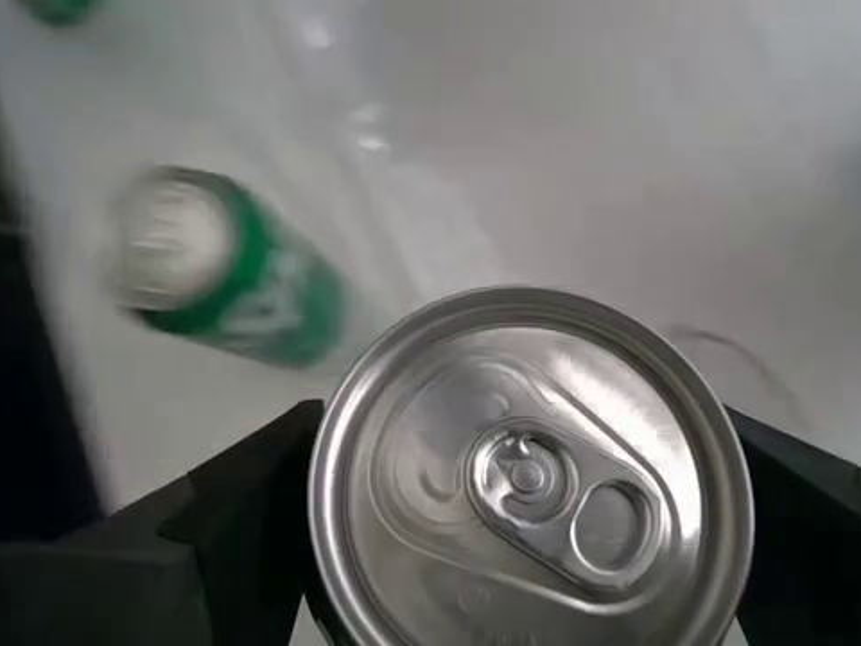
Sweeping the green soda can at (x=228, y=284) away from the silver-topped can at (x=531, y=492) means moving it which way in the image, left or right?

Left

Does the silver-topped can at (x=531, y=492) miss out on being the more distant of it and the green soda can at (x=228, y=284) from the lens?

Yes

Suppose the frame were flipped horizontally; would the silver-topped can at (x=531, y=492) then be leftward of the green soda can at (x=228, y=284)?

Yes

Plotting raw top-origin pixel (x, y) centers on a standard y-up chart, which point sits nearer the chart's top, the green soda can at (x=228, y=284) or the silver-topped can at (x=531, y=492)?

The silver-topped can

